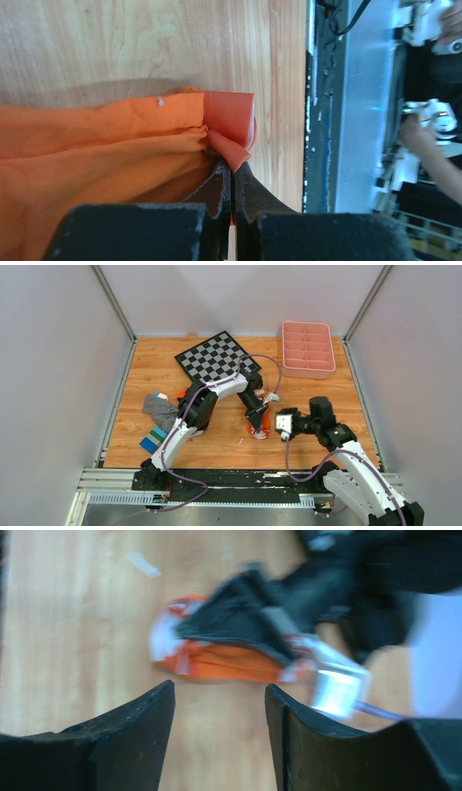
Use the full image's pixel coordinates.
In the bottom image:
- range to the underwear @ column 228, row 665 from gripper tips: 12 cm
